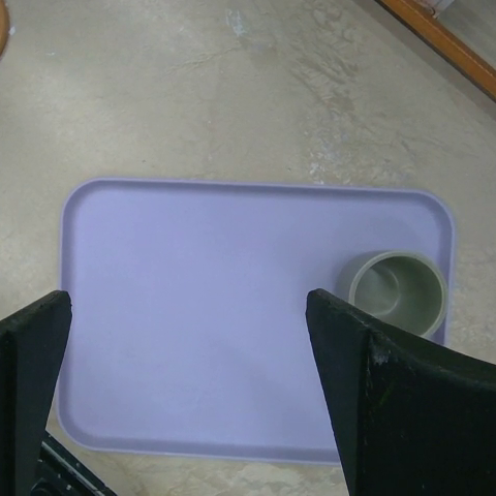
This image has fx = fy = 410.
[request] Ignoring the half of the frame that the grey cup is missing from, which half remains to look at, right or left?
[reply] Right
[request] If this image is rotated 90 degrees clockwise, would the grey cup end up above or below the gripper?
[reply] Below
